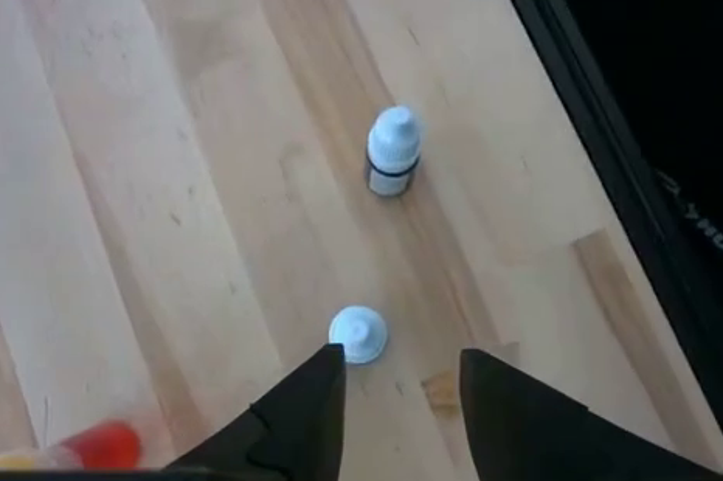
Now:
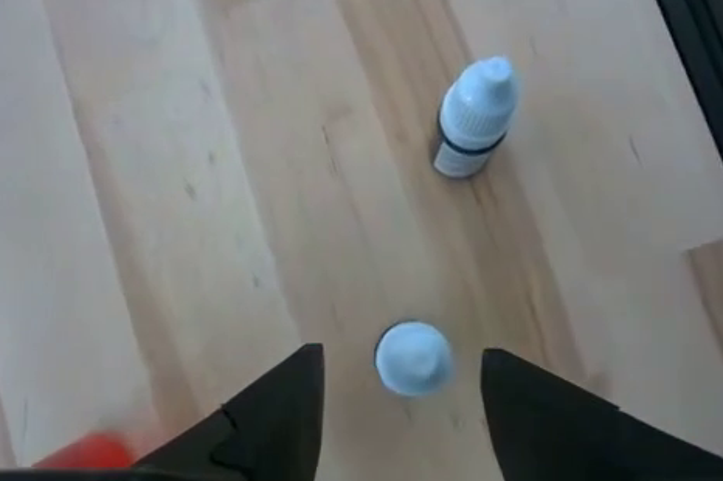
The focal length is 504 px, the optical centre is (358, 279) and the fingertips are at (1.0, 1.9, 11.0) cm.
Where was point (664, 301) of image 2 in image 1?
[558, 283]
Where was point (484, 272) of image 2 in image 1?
[415, 269]
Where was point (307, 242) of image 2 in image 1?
[273, 254]
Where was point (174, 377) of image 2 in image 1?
[169, 372]
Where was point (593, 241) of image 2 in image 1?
[498, 238]
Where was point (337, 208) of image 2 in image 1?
[296, 225]
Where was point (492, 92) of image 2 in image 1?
[401, 130]
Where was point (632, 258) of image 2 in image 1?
[530, 250]
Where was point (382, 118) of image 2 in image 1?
[325, 152]
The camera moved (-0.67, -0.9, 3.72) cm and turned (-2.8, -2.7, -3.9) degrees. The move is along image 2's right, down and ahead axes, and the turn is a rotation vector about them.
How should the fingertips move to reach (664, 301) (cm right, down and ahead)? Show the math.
Match in image 1: (558, 283)
Lens distortion: small
Without the rotation = (558, 283) rotated by (2.8, 2.7, 3.9) degrees = (586, 273)
Disparity in x = 586 - 664 = -78 px
Pixels from centre = 586 - 358 = 228 px
Depth = (focal length · move right - pixels from centre · move ahead) / disparity = (504 · (-0.67) - 228 · 3.72) / (-78) = (-337.68 - 848.16) / (-78) = -1185.84 / (-78) = 15.2 cm
Right of the camera = (x - centre x) · depth / focal length = (664 - 358) · 15.2 / 504 = 9.2 cm
Down from the camera = (y - centre y) · depth / focal length = (301 - 279) · 15.2 / 504 = 0.7 cm
From the fingertips = (right, down, depth) - fingertips = (9.2, 0.7, 15.2) - (1.0, 1.9, 11.0) = (8.2, -1.2, 4.2) cm
Between the fingers? no
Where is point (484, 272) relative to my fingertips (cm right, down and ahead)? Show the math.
Match in image 1: (415, 269)
Lens distortion: small
Without the rotation = (415, 269) rotated by (2.8, 2.7, 3.9) degrees = (441, 249)
Disparity in x = 441 - 484 = -43 px
Pixels from centre = 441 - 358 = 83 px
Depth = (focal length · move right - pixels from centre · move ahead) / disparity = (504 · (-0.67) - 83 · 3.72) / (-43) = (-337.68 - 308.76) / (-43) = -646.44 / (-43) = 15.0 cm
Right of the camera = (x - centre x) · depth / focal length = (484 - 358) · 15.0 / 504 = 3.8 cm
Down from the camera = (y - centre y) · depth / focal length = (272 - 279) · 15.0 / 504 = -0.2 cm
From the fingertips = (right, down, depth) - fingertips = (3.8, -0.2, 15.0) - (1.0, 1.9, 11.0) = (2.8, -2.1, 4.0) cm
Between the fingers? no
